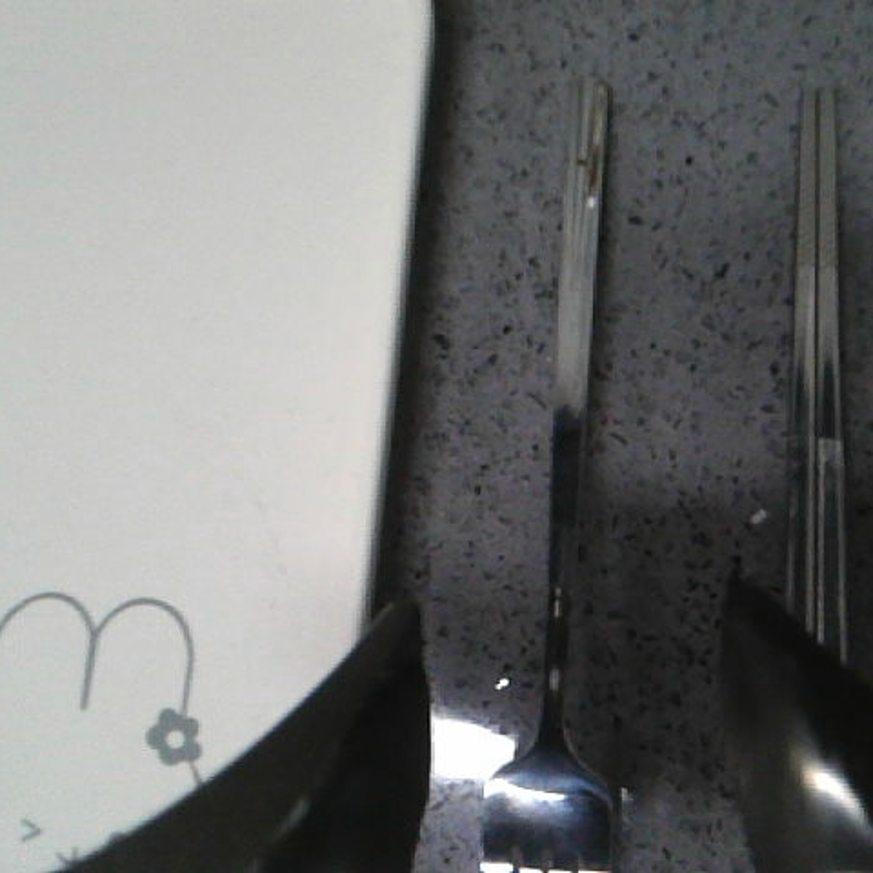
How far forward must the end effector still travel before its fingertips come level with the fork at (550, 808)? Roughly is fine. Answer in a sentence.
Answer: Along the tool axis, the fork at (550, 808) sits beyond the tool tip by 0.03 m.
